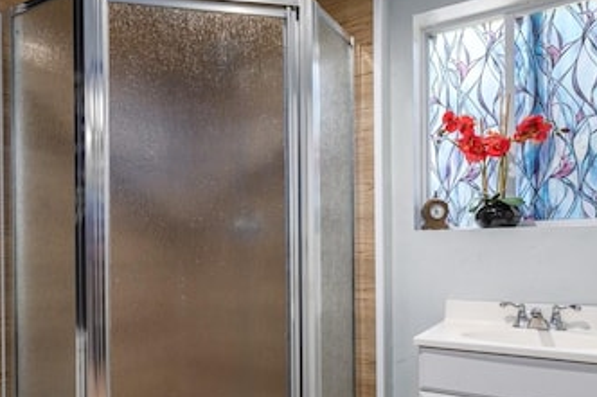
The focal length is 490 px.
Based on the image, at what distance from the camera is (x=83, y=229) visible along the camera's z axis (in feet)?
4.91

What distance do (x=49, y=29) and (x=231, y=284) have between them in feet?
3.47

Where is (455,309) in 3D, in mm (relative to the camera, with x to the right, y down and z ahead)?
(639, 470, 2054)

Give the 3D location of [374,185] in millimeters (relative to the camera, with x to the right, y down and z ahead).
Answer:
(314, -39, 2166)

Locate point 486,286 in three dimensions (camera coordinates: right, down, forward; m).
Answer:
(0.75, 0.37, 2.04)

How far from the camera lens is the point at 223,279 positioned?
5.44 ft

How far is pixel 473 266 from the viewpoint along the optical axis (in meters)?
2.07

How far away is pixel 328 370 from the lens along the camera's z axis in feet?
6.00

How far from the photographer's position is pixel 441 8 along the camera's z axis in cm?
228

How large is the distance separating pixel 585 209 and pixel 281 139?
4.07 ft

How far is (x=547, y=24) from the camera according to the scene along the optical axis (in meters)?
2.23

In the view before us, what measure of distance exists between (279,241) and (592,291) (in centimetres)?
115

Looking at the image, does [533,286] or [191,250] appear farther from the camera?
[533,286]

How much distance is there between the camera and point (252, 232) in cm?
171

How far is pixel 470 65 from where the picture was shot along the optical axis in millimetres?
2350

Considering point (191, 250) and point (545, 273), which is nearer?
point (191, 250)

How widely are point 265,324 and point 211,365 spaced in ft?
0.77

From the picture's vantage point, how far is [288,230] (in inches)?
68.4

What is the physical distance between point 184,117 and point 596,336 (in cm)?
163

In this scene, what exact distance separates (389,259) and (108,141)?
126 centimetres

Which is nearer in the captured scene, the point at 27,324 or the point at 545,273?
the point at 27,324
